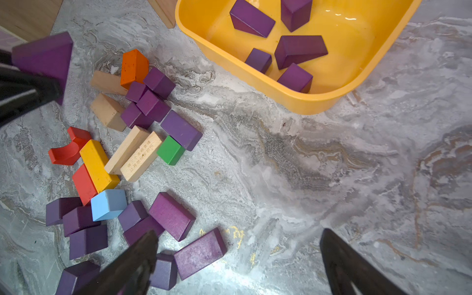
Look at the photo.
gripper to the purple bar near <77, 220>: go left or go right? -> left
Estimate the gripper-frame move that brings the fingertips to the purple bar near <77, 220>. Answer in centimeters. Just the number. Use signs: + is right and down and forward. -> [-22.3, 10.5, 9.9]
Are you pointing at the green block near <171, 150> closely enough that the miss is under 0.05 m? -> no
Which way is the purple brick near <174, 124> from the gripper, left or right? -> left
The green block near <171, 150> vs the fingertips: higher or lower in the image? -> higher
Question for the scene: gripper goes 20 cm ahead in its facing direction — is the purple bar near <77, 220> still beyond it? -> no
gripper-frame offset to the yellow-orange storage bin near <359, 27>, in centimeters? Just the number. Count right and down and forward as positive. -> [15.4, -11.8, 18.7]
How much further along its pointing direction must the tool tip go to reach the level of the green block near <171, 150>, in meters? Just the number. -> 0.143
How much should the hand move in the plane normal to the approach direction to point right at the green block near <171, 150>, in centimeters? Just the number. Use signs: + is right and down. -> [-9.3, 2.3]
